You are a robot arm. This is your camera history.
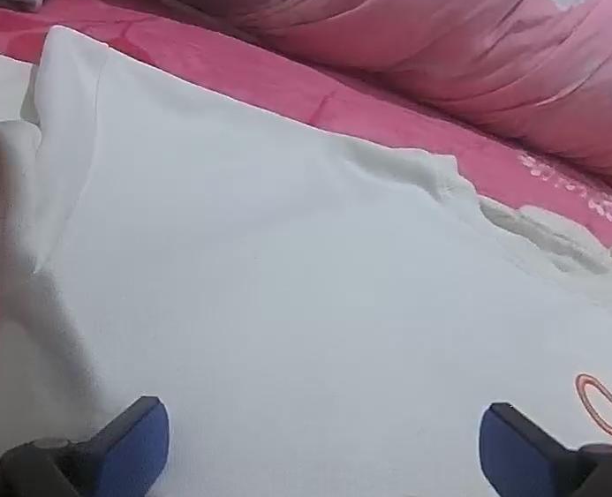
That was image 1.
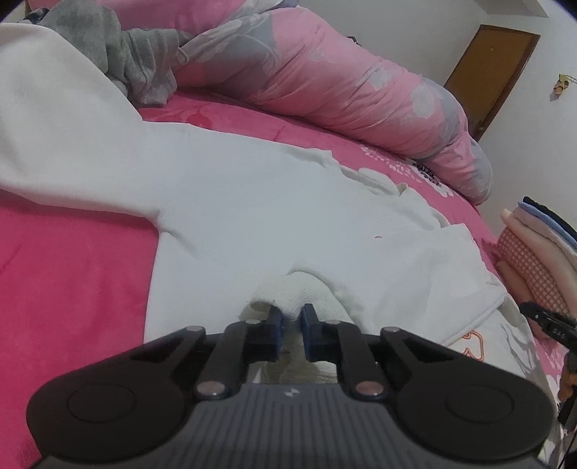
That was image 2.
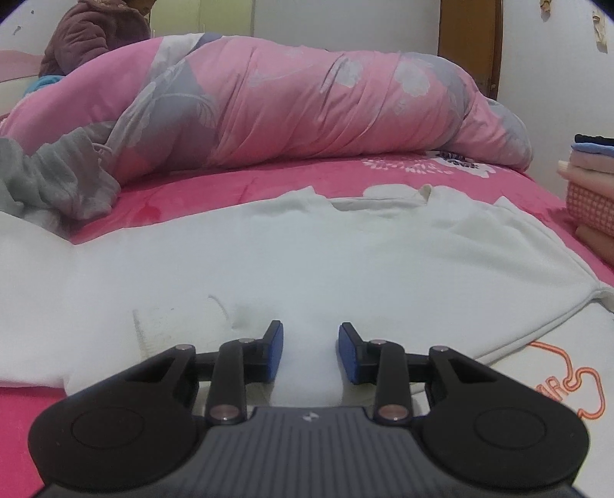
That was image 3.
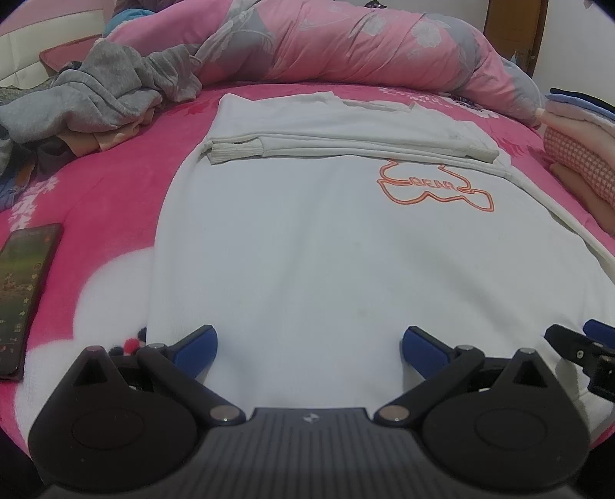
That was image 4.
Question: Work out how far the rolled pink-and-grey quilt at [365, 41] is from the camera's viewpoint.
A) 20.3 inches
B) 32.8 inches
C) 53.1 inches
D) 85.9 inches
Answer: A

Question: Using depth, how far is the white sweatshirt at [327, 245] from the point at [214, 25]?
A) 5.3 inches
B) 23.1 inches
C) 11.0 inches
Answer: B

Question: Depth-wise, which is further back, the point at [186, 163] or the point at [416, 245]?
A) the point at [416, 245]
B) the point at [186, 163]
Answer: B

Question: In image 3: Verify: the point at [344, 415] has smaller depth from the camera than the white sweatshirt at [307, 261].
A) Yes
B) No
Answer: A

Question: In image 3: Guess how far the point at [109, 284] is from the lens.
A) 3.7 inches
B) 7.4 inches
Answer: B

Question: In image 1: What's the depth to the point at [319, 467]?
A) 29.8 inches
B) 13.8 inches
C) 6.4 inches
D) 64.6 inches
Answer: C

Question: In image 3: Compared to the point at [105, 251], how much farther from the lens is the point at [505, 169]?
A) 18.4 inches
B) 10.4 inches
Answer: A

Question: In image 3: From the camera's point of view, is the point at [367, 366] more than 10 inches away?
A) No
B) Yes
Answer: A

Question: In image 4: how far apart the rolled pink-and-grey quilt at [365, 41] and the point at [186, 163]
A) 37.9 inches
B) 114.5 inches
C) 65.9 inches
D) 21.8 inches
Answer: D

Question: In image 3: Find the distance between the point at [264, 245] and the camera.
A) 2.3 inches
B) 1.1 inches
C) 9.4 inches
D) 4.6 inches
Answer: C

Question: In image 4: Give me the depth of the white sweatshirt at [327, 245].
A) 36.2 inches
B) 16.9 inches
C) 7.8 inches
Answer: C

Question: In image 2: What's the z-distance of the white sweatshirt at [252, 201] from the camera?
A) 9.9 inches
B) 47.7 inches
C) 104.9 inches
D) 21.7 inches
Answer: A

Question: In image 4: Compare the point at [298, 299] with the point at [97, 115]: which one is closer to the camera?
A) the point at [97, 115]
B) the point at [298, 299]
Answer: B

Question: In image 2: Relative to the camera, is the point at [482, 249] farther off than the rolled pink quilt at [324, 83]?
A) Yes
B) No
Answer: A

